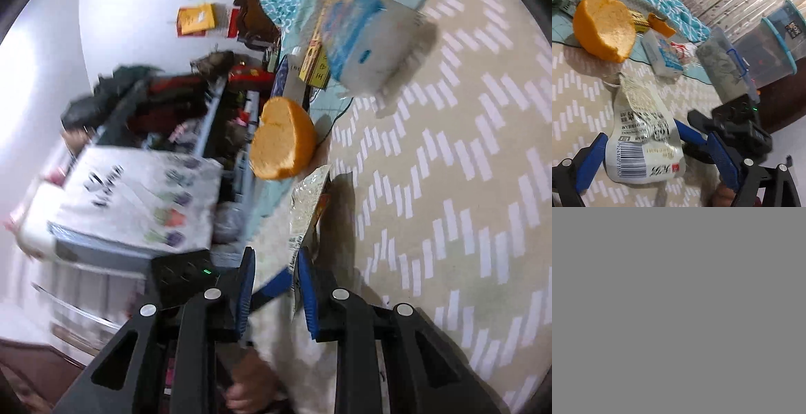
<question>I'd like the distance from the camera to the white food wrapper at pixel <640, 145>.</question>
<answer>11.1 centimetres</answer>
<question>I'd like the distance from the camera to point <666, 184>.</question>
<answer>14.8 centimetres</answer>
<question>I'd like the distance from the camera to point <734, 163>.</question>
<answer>7.6 centimetres</answer>
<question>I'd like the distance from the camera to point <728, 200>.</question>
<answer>15.0 centimetres</answer>
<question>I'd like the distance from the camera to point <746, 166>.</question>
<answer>7.0 centimetres</answer>
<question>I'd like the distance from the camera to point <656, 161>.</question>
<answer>11.2 centimetres</answer>
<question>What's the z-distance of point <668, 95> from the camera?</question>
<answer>23.8 centimetres</answer>
